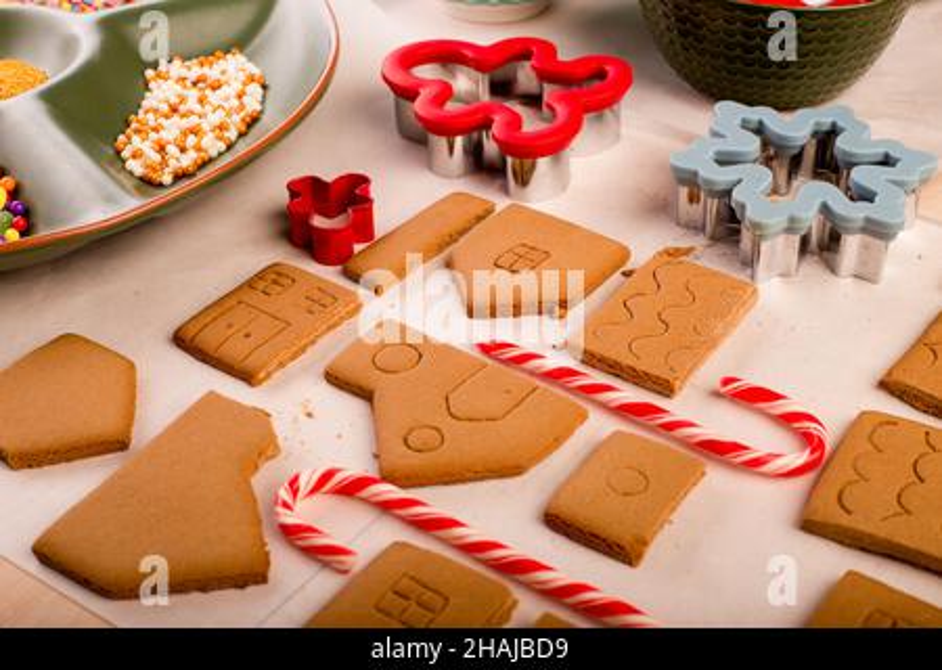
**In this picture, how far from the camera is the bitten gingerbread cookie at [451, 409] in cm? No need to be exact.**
about 64 cm

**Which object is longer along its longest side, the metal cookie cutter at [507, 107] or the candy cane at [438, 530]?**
the candy cane

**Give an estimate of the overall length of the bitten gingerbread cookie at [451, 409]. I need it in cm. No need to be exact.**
about 8 cm

